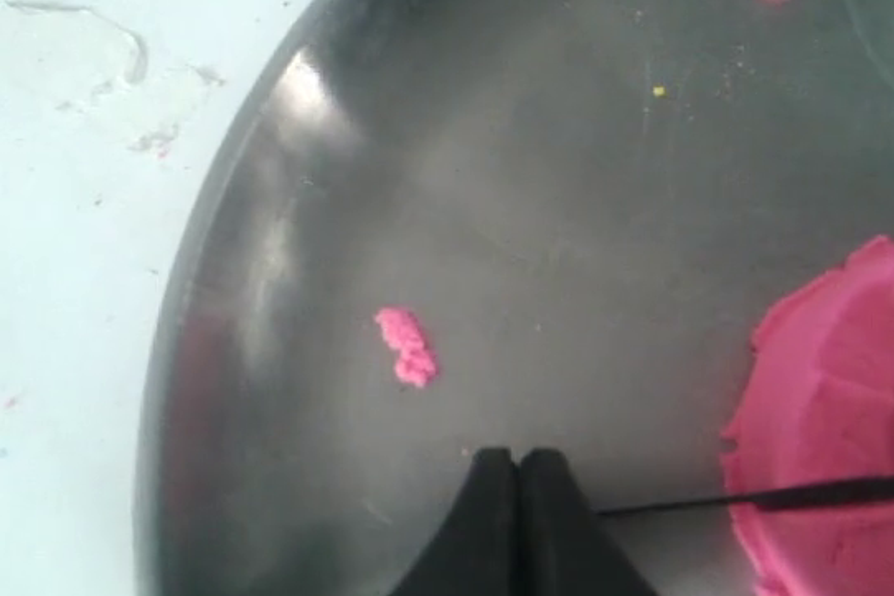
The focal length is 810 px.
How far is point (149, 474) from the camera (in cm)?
13.4
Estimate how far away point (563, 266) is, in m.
0.143
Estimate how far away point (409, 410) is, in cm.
13.7
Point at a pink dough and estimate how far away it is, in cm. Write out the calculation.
Location: (399, 326)
Edge pixels: (388, 308), (425, 385)
Span in pixels = sqrt((425 - 388)**2 + (385 - 308)**2) = 85 px
Actual span ~ 1.5 cm
Distance from the camera = focal length * actual span / span in pixels = 810 * 1.5 / 85 = 14.3 cm
